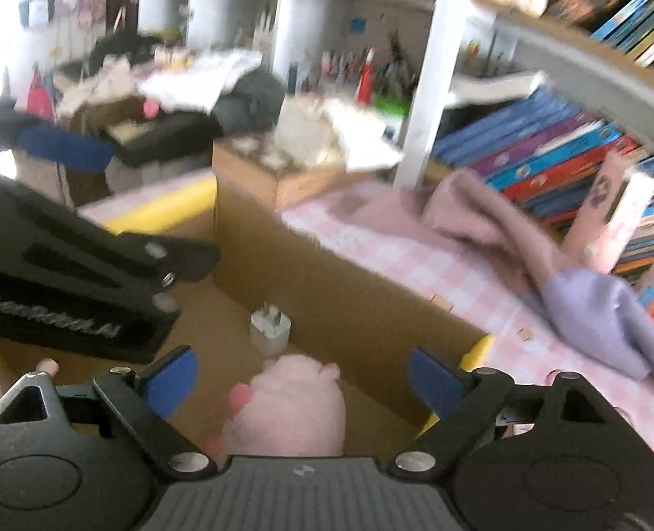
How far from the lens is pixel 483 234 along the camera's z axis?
44.0cm

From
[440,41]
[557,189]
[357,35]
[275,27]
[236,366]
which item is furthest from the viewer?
[357,35]

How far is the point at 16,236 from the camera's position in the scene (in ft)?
0.217

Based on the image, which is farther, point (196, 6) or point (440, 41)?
point (196, 6)

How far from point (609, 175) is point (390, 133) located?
376mm

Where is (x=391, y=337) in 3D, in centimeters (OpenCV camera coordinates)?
(4.3, 4.7, 24.8)

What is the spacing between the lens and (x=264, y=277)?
11.92 inches

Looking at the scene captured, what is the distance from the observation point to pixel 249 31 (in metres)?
0.996

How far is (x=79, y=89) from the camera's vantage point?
2.135 ft

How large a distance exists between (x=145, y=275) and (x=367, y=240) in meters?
0.380

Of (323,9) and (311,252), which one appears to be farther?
(323,9)

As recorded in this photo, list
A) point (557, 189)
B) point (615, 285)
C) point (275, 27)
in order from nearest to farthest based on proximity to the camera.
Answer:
point (615, 285) < point (557, 189) < point (275, 27)

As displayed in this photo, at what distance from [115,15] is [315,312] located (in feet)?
7.812

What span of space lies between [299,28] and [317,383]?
0.788 meters

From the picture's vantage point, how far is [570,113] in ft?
1.443

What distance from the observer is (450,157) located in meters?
0.594

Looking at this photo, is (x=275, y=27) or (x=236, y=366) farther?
(x=275, y=27)

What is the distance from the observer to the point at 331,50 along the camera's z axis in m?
0.838

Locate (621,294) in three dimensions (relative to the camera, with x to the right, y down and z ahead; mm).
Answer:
(350, 36, 357)

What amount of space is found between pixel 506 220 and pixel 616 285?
0.163 meters

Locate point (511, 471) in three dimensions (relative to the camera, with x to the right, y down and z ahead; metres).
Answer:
(0.031, 0.034, 0.052)

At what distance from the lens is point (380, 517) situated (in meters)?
0.045

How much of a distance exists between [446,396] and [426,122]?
492mm
